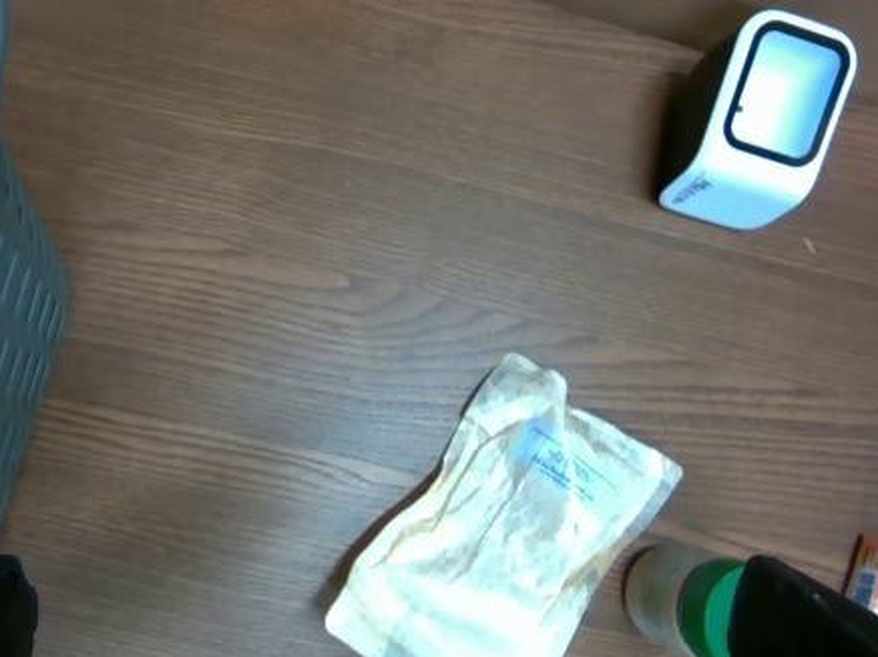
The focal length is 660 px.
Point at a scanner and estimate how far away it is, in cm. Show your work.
Pixel: (762, 117)
Opposite edges: (678, 93), (827, 145)
Size in pixels = √((827 - 678)² + (145 - 93)²) = 158 px
Actual size ≈ 11.0 cm
Depth = focal length × actual size / size in pixels = 660 × 11.0 / 158 = 45.9 cm
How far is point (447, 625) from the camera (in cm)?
41.1
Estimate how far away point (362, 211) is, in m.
0.465
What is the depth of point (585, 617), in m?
0.448
